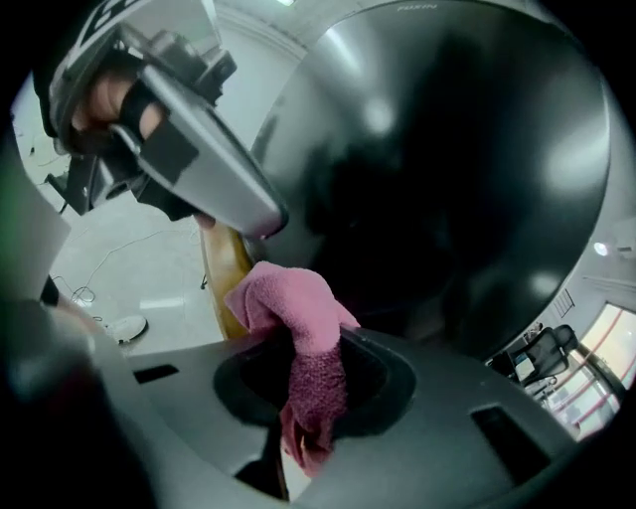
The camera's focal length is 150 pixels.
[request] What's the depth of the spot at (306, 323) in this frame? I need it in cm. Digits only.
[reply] 7.9
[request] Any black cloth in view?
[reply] No.
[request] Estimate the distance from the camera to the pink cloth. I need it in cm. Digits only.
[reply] 8.4
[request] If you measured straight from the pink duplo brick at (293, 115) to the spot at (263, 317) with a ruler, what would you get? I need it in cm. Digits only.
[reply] No pink duplo brick in this image.
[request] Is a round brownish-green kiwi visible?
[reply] No.
